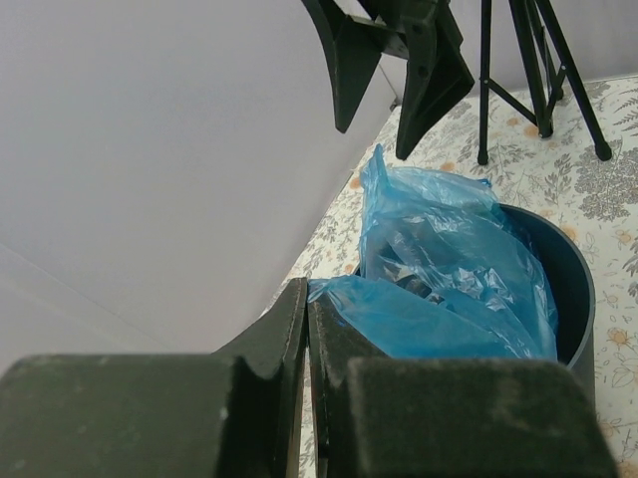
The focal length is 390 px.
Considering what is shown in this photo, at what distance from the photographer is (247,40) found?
713 millimetres

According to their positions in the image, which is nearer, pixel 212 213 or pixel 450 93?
pixel 450 93

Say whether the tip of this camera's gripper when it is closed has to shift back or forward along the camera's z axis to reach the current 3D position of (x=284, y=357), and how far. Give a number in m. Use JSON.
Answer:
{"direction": "back", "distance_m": 0.072}

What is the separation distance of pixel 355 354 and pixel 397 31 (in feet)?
0.935

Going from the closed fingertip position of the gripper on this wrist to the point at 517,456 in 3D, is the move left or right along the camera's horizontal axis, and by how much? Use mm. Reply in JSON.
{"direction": "right", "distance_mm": 17}

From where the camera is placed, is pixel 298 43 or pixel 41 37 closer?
pixel 41 37

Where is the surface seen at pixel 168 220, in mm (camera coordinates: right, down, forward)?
(-240, -37, 659)

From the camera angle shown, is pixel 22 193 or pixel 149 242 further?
pixel 149 242

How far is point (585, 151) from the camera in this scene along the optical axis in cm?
59.6

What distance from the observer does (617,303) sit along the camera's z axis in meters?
0.452

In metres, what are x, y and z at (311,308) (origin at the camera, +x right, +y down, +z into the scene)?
(0.000, 0.019, 0.112)

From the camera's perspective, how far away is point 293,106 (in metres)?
0.802

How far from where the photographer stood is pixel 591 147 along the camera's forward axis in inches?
23.43

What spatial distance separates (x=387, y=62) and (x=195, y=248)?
63.4cm

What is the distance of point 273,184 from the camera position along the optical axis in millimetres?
792

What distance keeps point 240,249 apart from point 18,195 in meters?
0.360

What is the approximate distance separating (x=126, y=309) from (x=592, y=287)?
2.028 ft

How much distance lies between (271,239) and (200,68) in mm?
341

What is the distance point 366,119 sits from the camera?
3.087 ft

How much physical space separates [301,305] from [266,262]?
2.278ft

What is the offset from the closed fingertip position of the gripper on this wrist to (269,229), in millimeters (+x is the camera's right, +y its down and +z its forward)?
(-83, -45, 647)

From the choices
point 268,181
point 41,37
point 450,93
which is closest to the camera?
point 450,93

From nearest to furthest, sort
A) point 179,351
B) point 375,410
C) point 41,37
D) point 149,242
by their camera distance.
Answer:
1. point 375,410
2. point 41,37
3. point 149,242
4. point 179,351

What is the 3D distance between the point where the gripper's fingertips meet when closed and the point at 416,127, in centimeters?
20.8

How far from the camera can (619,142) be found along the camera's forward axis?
57.4cm

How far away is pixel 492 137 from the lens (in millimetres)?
724

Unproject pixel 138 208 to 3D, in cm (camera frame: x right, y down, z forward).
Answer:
(-27.7, -5.4, 62.3)
